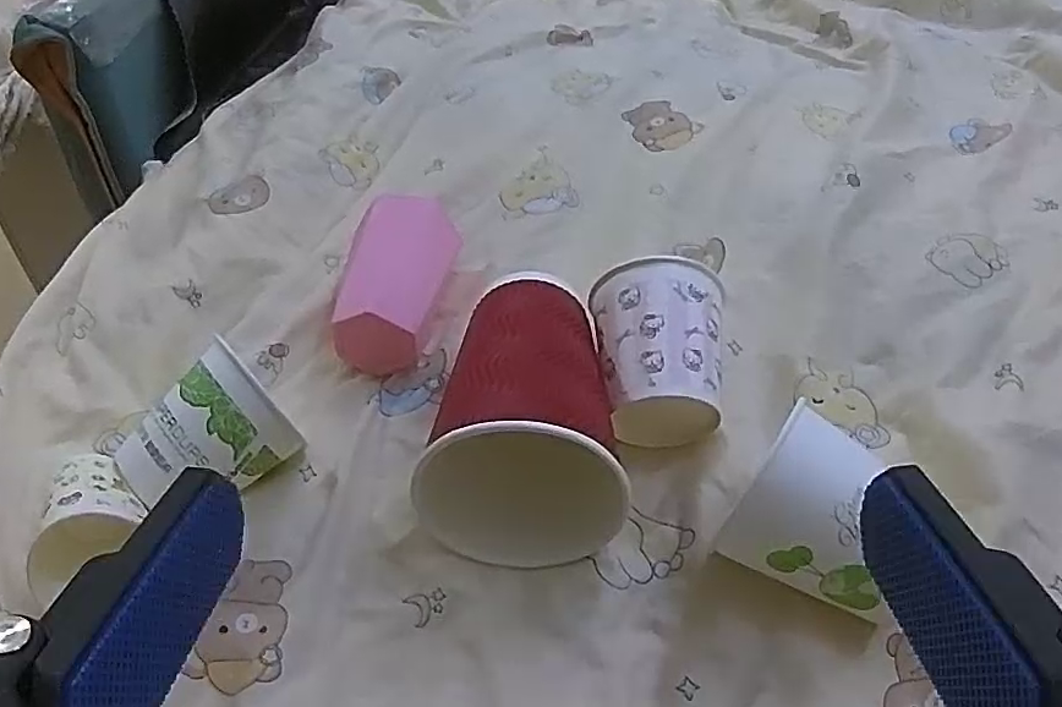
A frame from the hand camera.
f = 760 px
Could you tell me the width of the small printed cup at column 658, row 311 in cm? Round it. 6 cm
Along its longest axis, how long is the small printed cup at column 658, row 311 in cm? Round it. 9 cm
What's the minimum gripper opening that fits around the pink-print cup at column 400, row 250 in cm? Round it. 6 cm
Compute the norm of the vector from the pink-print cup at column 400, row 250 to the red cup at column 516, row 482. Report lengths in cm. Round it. 18 cm
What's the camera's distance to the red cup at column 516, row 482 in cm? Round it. 28 cm
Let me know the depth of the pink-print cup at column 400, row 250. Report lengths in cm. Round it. 42 cm
